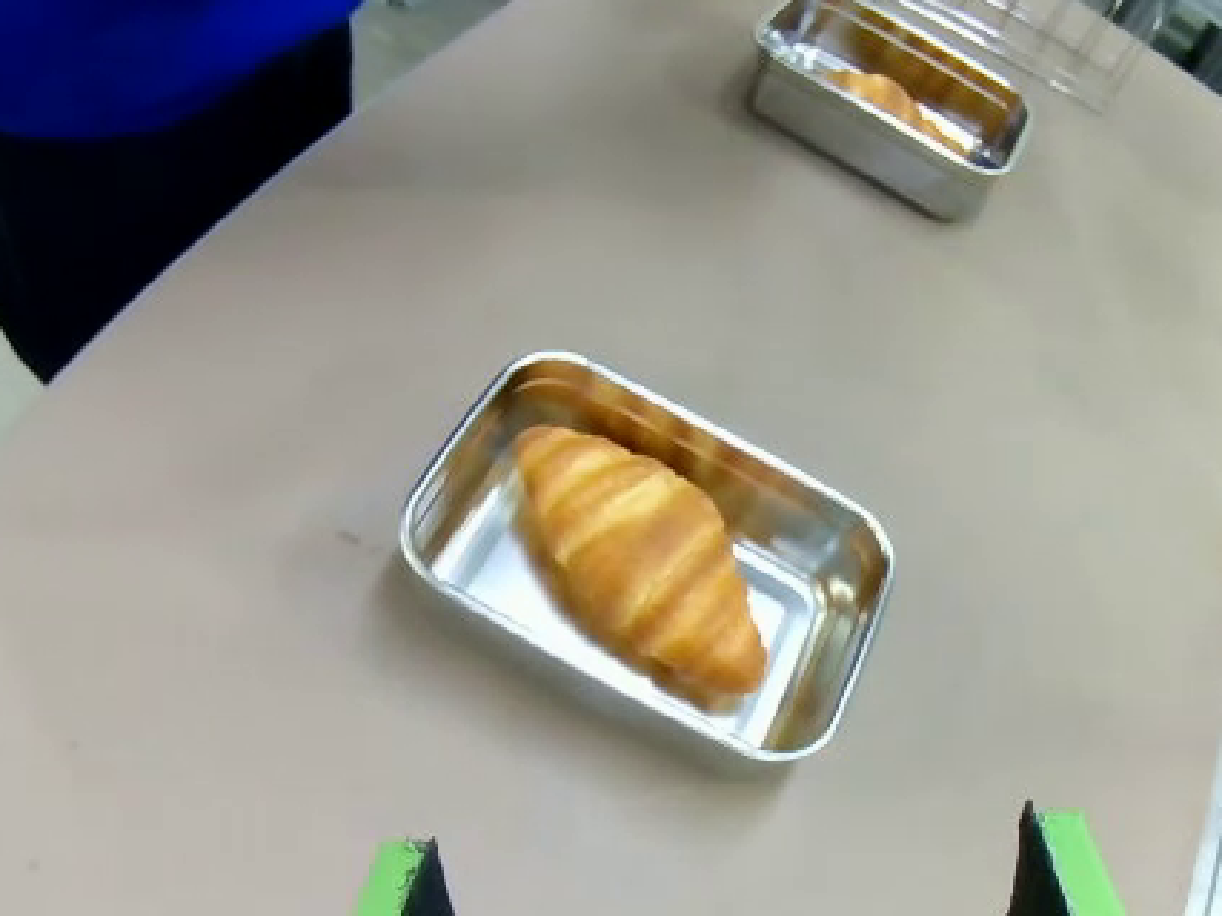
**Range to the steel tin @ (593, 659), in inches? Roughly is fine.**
~17 in.

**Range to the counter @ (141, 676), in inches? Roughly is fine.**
~15 in.

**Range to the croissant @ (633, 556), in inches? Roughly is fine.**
~16 in.

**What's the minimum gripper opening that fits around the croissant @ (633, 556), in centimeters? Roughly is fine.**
~8 cm.

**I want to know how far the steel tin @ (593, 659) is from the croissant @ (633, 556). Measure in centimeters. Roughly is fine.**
~5 cm.

